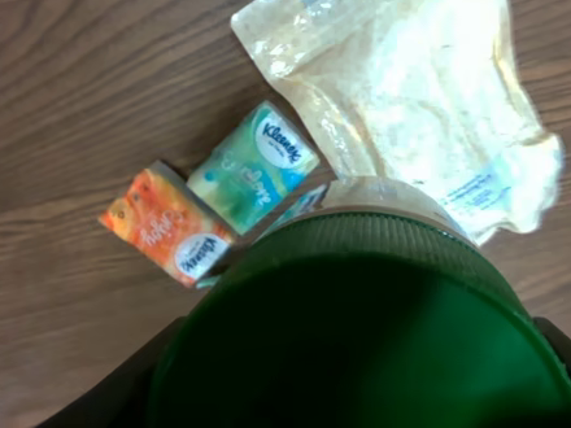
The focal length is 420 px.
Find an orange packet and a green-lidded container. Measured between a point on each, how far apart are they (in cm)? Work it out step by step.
Orange packet: pixel (157, 218), depth ≈ 27.0 cm
Green-lidded container: pixel (362, 328), depth ≈ 5.7 cm
Gap in the image plane ≈ 11.8 cm
Depth gap = 27.0 - 5.7 = 21.3 cm
Distance = sqrt(gap in the image plane^2 + depth gap^2) = sqrt(11.8^2 + 21.3^2) = 24.4 cm
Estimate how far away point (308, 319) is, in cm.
5.7
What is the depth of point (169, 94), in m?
0.280
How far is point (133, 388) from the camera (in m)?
0.059
